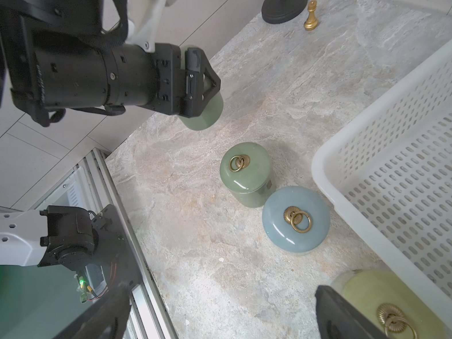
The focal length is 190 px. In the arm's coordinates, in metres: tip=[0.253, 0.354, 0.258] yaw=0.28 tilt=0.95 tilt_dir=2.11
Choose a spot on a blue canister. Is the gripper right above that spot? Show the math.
Blue canister: at (296, 212)
Spot straight below the gripper: (275, 284)
Error right in the image ≈ 0.042 m
Error up in the image ≈ 0.074 m
Image right, in the arm's axes = (cos(yaw), sin(yaw)) = (cos(0.28), sin(0.28)) = (0.961, 0.276)
Image up, in the arm's axes = (-sin(yaw), cos(yaw)) = (-0.276, 0.961)
Move = error right * image right + error up * image up = 0.042 * (0.961, 0.276) + 0.074 * (-0.276, 0.961) = (0.020, 0.083) m
Target = tip + move = (0.253, 0.354) + (0.020, 0.083) = (0.273, 0.437) m
Distance to move = sqrt(0.020^2 + 0.083^2) = 0.085 m
Lined up (within 0.02 m)? 0.085 >= 0.02, so no
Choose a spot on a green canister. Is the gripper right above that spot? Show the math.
Green canister: at (245, 164)
Spot straight below the gripper: (275, 284)
Error right in the image ≈ -0.018 m
Error up in the image ≈ 0.149 m
Image right, in the arm's axes = (cos(yaw), sin(yaw)) = (cos(0.28), sin(0.28)) = (0.961, 0.276)
Image up, in the arm's axes = (-sin(yaw), cos(yaw)) = (-0.276, 0.961)
Move = error right * image right + error up * image up = -0.018 * (0.961, 0.276) + 0.149 * (-0.276, 0.961) = (-0.058, 0.138) m
Target = tip + move = (0.253, 0.354) + (-0.058, 0.138) = (0.195, 0.492) m
Distance to move = sqrt((-0.058)^2 + 0.138^2) = 0.150 m
Lined up (within 0.02 m)? 0.150 >= 0.02, so no
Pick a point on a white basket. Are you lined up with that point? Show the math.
White basket: at (409, 172)
Spot straight below the gripper: (275, 284)
Error right in the image ≈ 0.210 m
Error up in the image ≈ 0.141 m
Image right, in the arm's axes = (cos(yaw), sin(yaw)) = (cos(0.28), sin(0.28)) = (0.961, 0.276)
Image up, in the arm's axes = (-sin(yaw), cos(yaw)) = (-0.276, 0.961)
Move = error right * image right + error up * image up = 0.210 * (0.961, 0.276) + 0.141 * (-0.276, 0.961) = (0.163, 0.193) m
Target = tip + move = (0.253, 0.354) + (0.163, 0.193) = (0.416, 0.547) m
Distance to move = sqrt(0.163^2 + 0.193^2) = 0.253 m
Lined up (within 0.02 m)? 0.253 >= 0.02, so no
